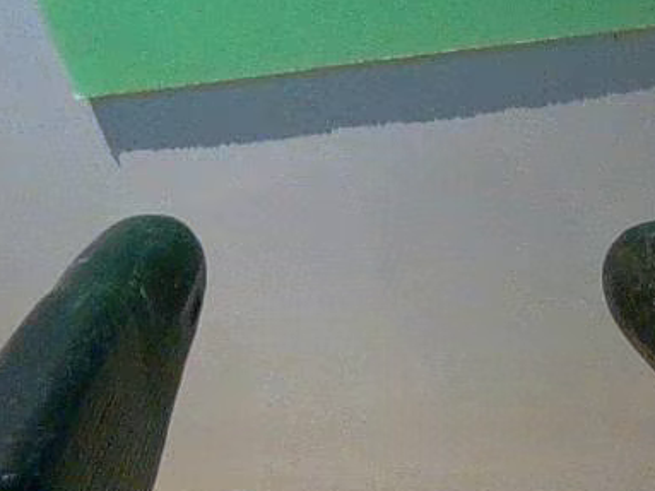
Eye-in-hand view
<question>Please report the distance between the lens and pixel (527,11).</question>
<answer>37 cm.</answer>
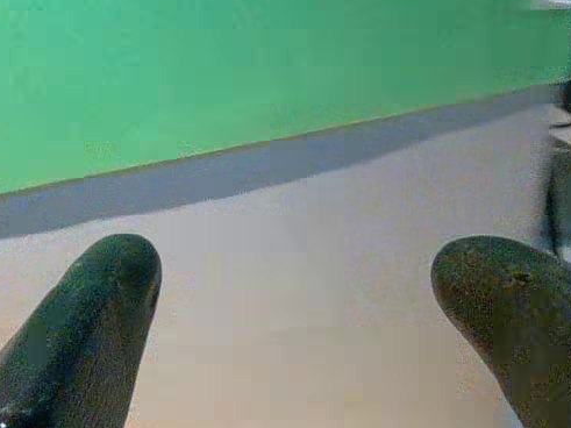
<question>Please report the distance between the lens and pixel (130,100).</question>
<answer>36 cm.</answer>
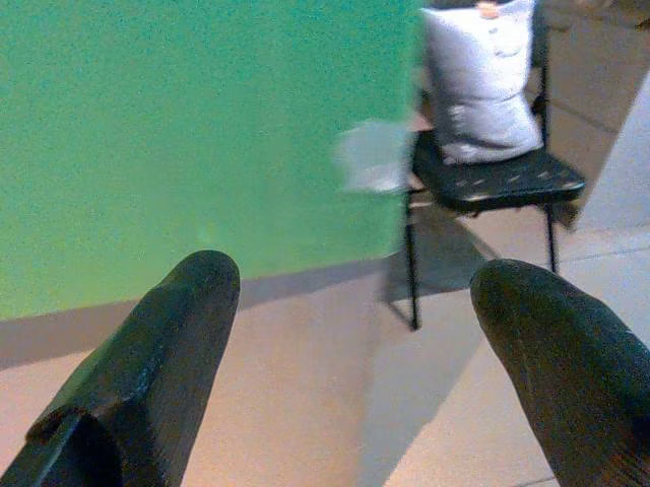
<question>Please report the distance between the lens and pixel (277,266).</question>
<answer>23 cm.</answer>
